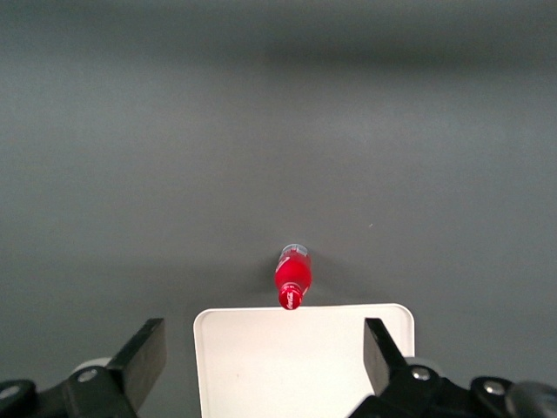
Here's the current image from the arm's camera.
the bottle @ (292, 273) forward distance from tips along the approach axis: 264 mm
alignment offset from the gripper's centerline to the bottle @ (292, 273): 21 mm right, 62 mm down
